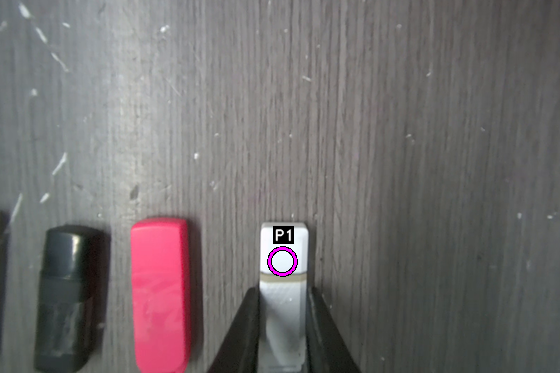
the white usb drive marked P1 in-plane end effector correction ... 0.1 inches left, 0.7 inches up.
